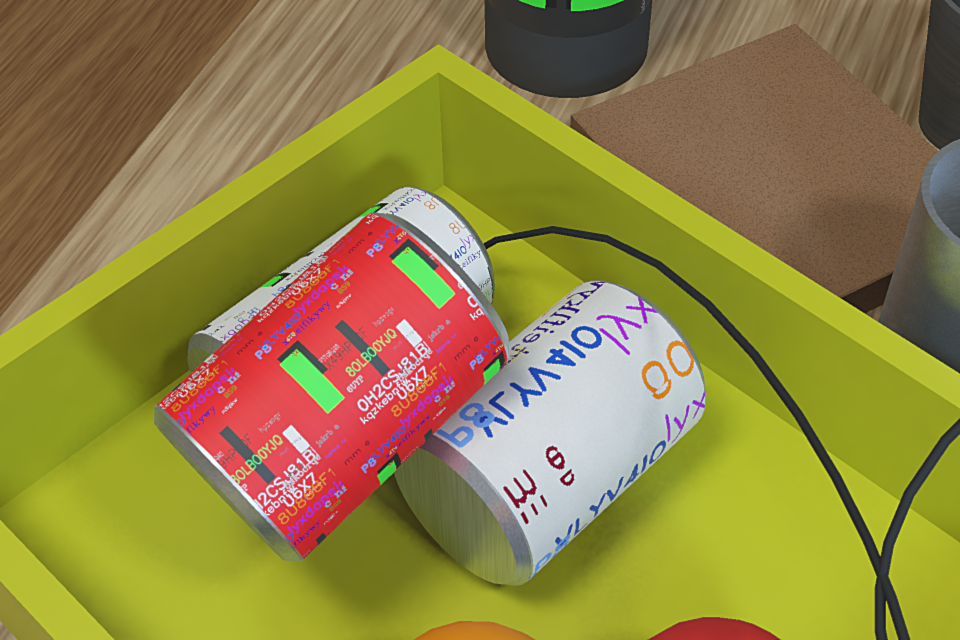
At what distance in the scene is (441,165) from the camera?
0.70 meters

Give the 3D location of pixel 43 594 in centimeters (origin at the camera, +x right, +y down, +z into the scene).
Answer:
(-14.7, 9.3, 49.0)

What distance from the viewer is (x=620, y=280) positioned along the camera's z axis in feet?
2.13

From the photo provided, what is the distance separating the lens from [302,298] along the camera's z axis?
496 millimetres

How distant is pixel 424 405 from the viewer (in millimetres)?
496

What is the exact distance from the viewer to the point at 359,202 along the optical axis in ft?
2.19

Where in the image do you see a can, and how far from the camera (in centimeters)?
(336, 382), 48.0 centimeters

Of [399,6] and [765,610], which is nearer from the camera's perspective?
[765,610]

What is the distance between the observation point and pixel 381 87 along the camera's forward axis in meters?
0.65

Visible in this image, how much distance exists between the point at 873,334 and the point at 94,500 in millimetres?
320

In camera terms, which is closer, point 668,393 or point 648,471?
point 668,393

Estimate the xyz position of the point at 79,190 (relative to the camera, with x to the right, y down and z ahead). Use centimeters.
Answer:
(-54.2, -17.5, 196.4)

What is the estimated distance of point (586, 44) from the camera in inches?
28.73

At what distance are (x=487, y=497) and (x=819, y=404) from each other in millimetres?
159

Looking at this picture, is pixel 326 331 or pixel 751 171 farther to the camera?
pixel 751 171

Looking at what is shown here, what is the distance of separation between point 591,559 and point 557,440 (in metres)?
0.07

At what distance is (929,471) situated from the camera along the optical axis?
411mm
